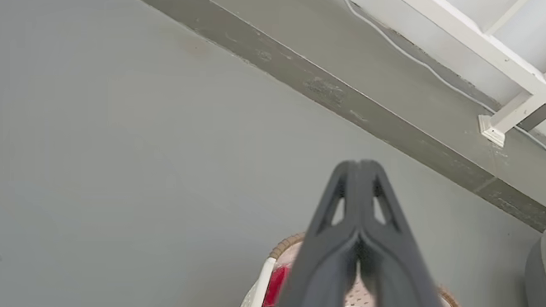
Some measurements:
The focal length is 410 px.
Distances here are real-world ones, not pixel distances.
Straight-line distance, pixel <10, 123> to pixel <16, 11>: 8in.
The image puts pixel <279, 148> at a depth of 28in.
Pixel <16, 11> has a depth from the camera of 26in.
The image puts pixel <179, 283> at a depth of 20in.
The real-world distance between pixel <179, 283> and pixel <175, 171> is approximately 6in.
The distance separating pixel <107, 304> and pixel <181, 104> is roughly 13in.
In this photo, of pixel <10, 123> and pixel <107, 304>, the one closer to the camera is pixel <107, 304>.
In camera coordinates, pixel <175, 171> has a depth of 24in.
